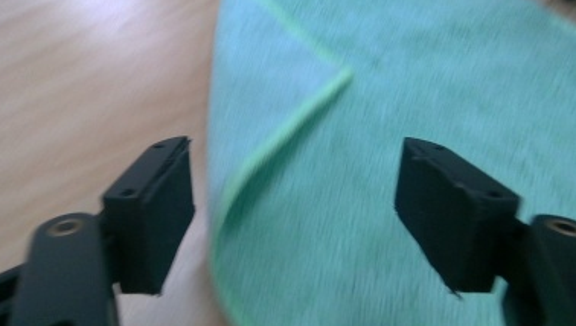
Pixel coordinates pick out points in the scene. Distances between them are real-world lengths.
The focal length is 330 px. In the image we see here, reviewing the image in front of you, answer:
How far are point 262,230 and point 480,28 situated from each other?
0.180m

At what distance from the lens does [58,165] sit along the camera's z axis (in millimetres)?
142

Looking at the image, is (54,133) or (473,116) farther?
(473,116)

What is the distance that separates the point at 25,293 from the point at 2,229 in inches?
4.18

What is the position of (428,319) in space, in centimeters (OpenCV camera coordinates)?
(5.3, 5.9, 12.6)

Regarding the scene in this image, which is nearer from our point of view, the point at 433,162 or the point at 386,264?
the point at 433,162

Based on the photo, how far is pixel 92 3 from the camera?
7.49 inches

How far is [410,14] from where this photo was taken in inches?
7.98

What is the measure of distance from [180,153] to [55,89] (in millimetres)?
116

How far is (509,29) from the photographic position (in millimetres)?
205

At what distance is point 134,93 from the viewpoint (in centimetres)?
16.3

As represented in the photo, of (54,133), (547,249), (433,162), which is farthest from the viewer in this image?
(54,133)

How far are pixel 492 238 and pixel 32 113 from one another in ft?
0.623

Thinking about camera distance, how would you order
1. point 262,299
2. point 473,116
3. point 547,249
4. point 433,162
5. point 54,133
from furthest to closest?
point 473,116, point 54,133, point 262,299, point 433,162, point 547,249

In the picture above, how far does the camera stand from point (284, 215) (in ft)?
0.459

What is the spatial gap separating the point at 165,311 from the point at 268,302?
0.038 m

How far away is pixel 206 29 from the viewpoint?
0.611ft

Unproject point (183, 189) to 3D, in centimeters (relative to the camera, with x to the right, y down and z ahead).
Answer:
(-3.0, 0.8, 9.2)

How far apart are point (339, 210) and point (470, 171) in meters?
0.066

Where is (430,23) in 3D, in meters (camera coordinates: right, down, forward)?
(0.085, -0.084, 0.201)

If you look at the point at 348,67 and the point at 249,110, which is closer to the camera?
the point at 249,110

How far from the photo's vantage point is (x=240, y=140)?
14.9 cm

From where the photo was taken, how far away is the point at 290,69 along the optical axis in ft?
0.568
